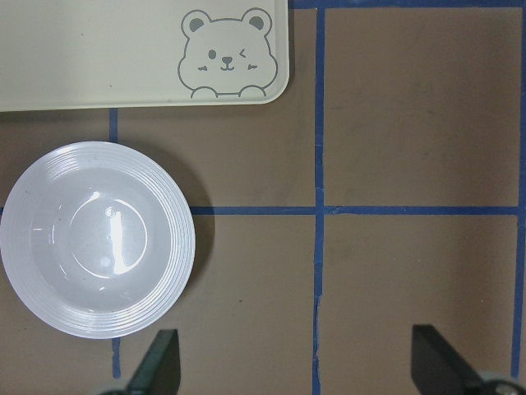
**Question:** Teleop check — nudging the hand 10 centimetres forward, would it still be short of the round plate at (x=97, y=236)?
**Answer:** yes

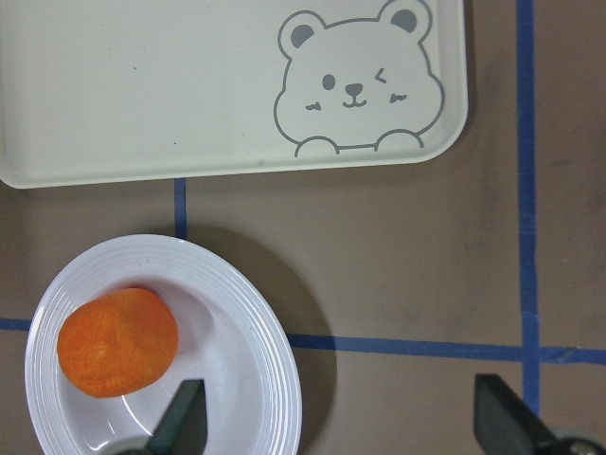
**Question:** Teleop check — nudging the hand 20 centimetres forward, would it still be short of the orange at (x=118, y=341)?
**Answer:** no

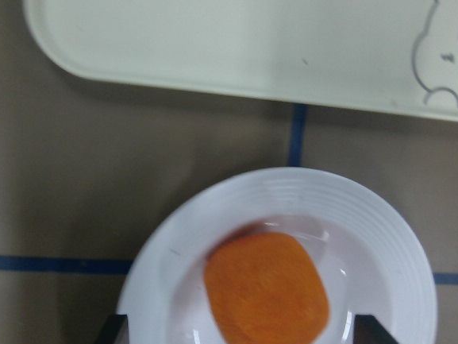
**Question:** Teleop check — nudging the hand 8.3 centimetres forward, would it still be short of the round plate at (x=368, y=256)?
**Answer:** yes

